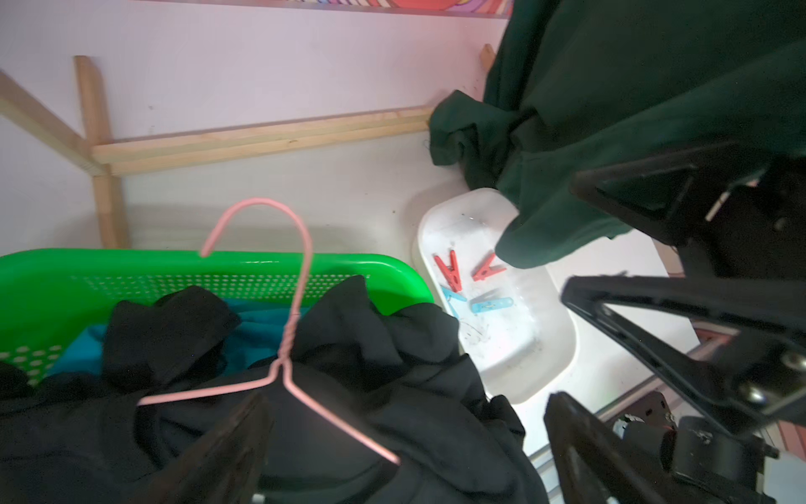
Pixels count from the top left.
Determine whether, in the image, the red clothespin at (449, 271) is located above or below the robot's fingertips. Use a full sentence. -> In the image, the red clothespin at (449, 271) is above the robot's fingertips.
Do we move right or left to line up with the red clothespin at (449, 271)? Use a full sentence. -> To grasp the red clothespin at (449, 271), the jaws have to slide right.
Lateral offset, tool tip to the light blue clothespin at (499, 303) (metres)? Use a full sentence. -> I need to move sideways to line up with the light blue clothespin at (499, 303), and the move is 0.135 metres right.
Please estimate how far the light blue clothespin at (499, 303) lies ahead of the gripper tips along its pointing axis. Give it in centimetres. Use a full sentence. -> To be level with the light blue clothespin at (499, 303), the gripper must still advance 26.1 centimetres.
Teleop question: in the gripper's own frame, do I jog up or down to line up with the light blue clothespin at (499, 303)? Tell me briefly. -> Move the gripper down.
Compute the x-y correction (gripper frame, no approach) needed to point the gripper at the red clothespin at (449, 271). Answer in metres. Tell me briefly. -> You'd move 0.064 metres right and 0.123 metres down.
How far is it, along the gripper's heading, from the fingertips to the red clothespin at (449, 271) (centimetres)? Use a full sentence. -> The axial distance from the jaws to the red clothespin at (449, 271) is 28.3 centimetres.
